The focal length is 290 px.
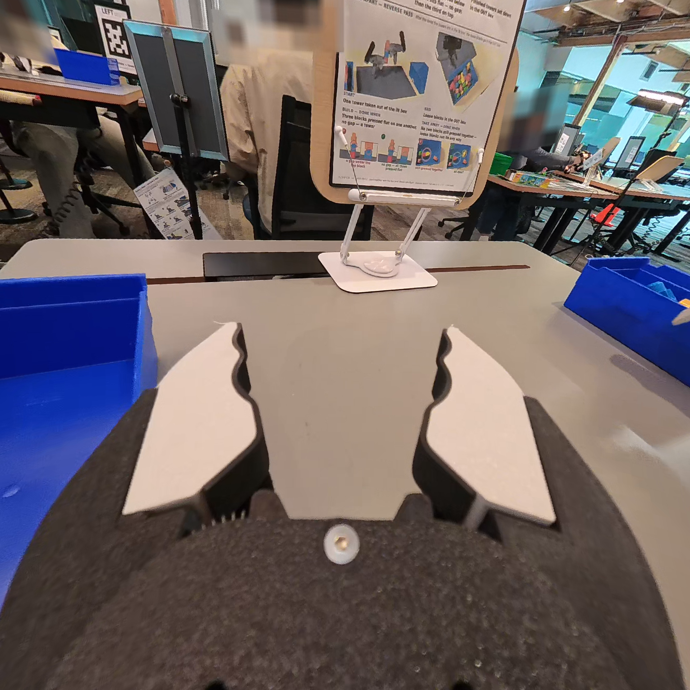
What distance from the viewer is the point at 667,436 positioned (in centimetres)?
37.2

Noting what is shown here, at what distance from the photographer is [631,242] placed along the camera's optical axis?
370.3cm

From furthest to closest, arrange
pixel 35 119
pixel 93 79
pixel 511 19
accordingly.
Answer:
pixel 93 79 > pixel 35 119 > pixel 511 19

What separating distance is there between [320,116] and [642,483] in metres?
0.585

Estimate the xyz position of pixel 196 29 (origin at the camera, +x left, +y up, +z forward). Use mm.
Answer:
(402, 854, 784)

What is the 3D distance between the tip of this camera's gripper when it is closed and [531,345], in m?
0.465

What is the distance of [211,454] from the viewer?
67mm

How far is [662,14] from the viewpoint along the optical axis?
195.86 inches

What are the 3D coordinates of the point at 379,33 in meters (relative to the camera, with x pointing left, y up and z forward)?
(-0.044, 0.394, 0.367)

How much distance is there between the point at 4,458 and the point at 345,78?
53.9 cm

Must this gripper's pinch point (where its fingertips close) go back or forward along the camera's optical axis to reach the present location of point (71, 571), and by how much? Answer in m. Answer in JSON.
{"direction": "back", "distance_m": 0.095}

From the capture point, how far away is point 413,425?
1.070 ft

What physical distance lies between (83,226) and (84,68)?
789mm

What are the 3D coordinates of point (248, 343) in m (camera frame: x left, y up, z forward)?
(0.130, 0.002, 0.388)

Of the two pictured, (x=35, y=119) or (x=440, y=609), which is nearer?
(x=440, y=609)

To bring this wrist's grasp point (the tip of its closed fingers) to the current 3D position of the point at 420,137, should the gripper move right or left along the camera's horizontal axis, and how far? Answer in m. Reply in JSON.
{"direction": "right", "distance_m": 0.119}

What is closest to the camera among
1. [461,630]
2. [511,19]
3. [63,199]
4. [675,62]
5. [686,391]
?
[461,630]

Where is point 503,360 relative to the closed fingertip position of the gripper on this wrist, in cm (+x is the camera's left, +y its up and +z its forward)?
(-24.3, -3.4, 30.0)

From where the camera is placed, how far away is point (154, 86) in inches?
34.24

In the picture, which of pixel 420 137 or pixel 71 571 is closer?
pixel 71 571

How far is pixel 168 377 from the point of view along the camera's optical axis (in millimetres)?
90

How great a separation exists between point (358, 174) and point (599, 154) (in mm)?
3107

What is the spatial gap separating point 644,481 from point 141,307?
1.772ft

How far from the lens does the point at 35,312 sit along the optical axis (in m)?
0.270

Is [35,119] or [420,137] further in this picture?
[35,119]

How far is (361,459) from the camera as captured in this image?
0.940 ft

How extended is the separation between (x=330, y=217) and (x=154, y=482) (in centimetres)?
140.5
